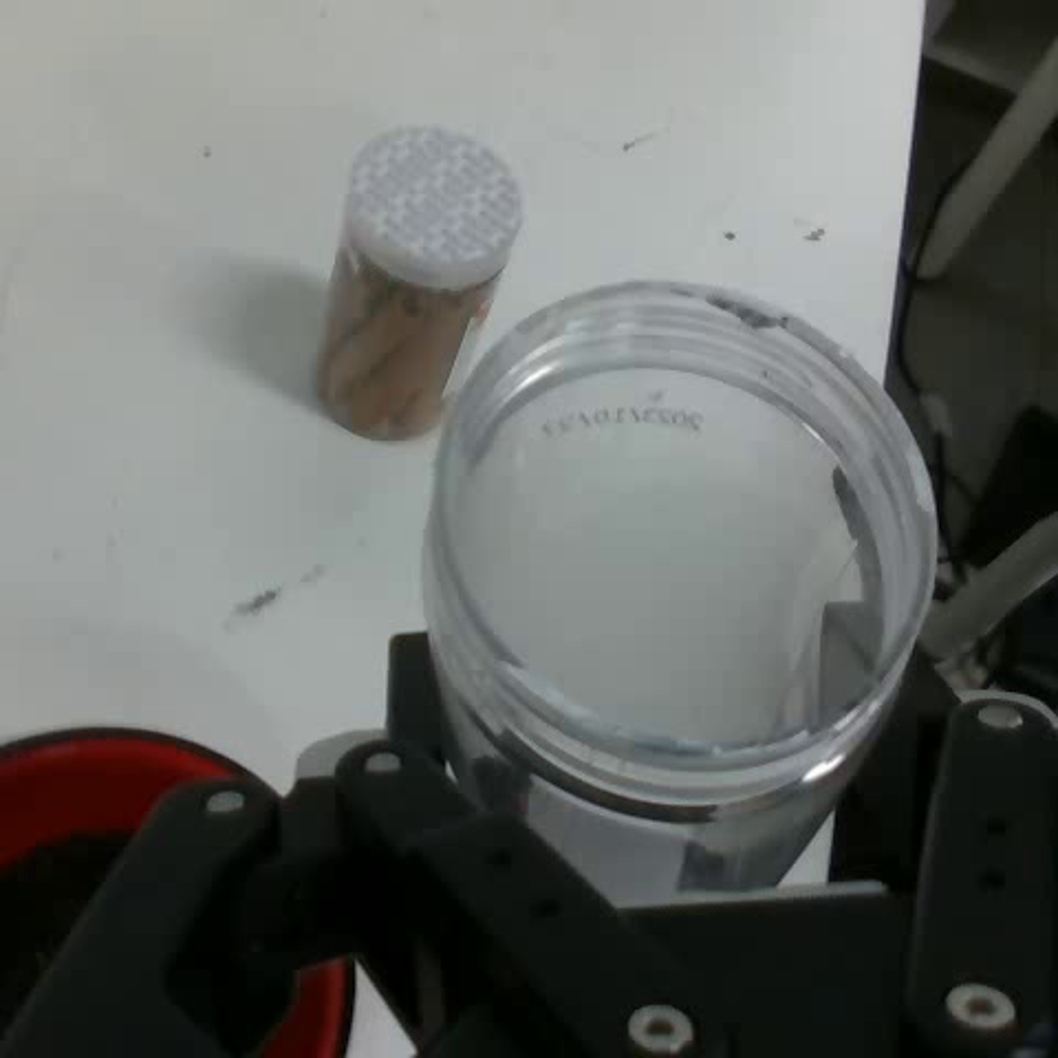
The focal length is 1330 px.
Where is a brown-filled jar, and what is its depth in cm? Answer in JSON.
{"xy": [435, 199], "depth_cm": 47.8}
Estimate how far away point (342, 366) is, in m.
0.540
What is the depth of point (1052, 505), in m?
1.283
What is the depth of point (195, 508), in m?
0.534
